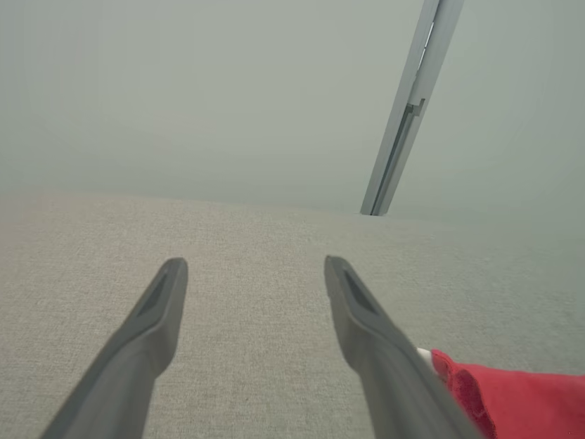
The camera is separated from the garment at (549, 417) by 18.8 cm.
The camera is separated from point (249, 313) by 26.0 cm.
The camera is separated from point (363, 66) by 67.6 cm.
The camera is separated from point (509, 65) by 71.9 cm.
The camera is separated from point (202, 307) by 25.7 cm.
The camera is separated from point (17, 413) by 16.3 cm.
